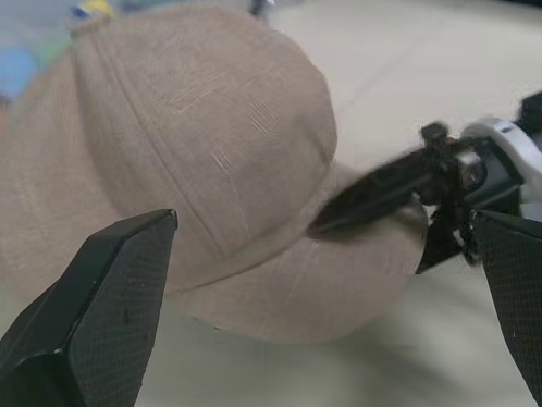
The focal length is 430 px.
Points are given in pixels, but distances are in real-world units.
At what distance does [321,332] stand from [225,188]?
88 millimetres

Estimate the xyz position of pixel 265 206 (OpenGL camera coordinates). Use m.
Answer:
(-0.002, -0.001, -0.181)

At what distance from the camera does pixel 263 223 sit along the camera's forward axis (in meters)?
0.19

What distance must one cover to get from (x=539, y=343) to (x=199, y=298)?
0.465 ft

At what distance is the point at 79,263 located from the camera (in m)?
0.07

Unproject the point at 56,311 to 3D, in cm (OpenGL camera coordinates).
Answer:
(-3.1, -1.5, -6.3)

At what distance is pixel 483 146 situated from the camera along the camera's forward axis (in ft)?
0.69

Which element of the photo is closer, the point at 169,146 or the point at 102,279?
the point at 102,279

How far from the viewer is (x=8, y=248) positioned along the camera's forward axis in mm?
160

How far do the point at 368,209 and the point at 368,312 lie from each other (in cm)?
5.0

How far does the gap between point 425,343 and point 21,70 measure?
46.8 centimetres

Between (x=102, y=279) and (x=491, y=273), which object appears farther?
(x=491, y=273)

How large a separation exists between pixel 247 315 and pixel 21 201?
0.10 metres

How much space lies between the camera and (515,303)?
8.5 cm

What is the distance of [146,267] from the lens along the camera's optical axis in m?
0.08

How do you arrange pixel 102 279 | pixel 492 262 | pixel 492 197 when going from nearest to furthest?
pixel 102 279 → pixel 492 262 → pixel 492 197

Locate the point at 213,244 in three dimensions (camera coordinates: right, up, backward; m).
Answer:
(-0.022, -0.016, -0.170)

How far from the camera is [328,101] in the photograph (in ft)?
0.65

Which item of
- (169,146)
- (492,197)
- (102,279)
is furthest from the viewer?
(492,197)

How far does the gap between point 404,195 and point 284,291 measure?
0.08m

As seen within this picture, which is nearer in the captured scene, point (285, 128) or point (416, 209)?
point (285, 128)

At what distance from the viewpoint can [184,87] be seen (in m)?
0.16

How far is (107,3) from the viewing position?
66.8cm
